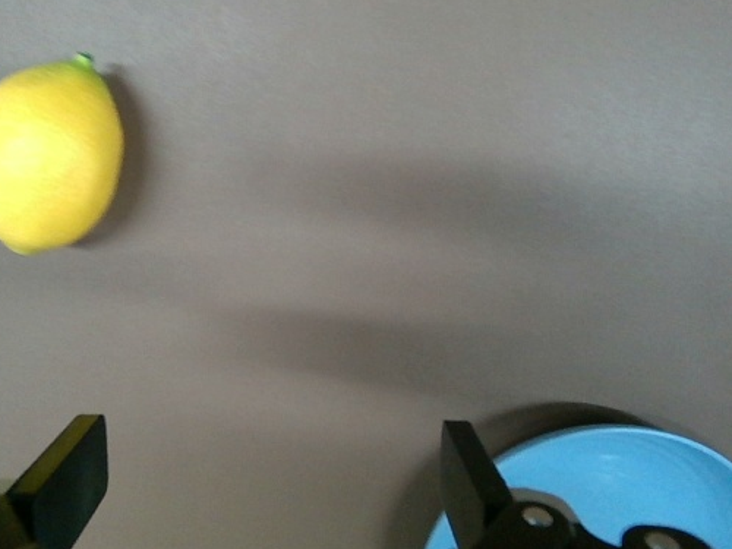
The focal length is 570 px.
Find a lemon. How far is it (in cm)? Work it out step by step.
Position in the image: (44, 138)
Endpoints: (18, 72), (65, 244)
Size in pixels = sqrt((65 - 18)^2 + (244 - 72)^2) = 178 px
True size ≈ 7.4 cm
Depth = focal length * true size / size in pixels = 570 * 7.4 / 178 = 23.7 cm
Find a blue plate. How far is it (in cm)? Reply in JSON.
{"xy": [622, 476], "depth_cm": 31.3}
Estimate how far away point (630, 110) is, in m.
0.279
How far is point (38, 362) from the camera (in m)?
0.306
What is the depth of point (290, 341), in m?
0.303
